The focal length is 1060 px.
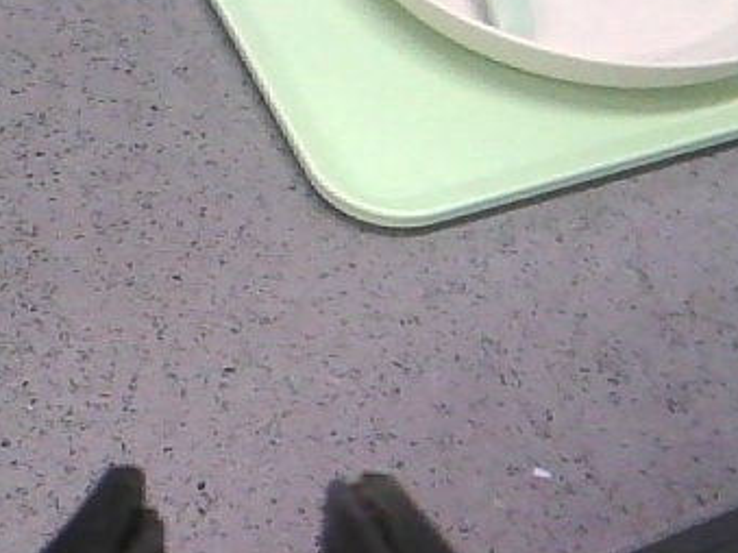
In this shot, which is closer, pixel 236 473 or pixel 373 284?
pixel 236 473

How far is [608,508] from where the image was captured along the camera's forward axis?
329 millimetres

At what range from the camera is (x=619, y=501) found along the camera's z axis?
1.086ft

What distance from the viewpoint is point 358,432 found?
332 millimetres

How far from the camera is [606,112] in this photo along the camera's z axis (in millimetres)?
430

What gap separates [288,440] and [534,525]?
0.252ft

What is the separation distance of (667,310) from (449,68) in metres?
0.13

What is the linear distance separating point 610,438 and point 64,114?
0.23 metres

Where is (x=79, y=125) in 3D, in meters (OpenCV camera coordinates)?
(-0.108, -0.057, 0.392)

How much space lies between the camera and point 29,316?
339mm

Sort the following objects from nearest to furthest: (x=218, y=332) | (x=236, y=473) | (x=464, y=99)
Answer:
(x=236, y=473), (x=218, y=332), (x=464, y=99)

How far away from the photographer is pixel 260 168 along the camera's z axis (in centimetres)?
39.2

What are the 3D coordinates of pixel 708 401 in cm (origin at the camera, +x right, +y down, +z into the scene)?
(10.9, 4.1, 35.9)

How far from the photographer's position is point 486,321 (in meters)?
0.36

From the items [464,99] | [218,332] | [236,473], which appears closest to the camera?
[236,473]

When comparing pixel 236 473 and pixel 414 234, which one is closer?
pixel 236 473

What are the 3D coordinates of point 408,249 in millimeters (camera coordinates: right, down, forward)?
(14, -10, 378)

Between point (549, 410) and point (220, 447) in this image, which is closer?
point (220, 447)

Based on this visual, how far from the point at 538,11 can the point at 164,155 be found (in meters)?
0.17

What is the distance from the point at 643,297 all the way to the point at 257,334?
0.442 feet

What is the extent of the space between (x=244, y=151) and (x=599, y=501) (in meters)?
0.17

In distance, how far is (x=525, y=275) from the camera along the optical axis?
379 mm

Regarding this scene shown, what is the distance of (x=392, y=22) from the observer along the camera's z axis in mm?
446
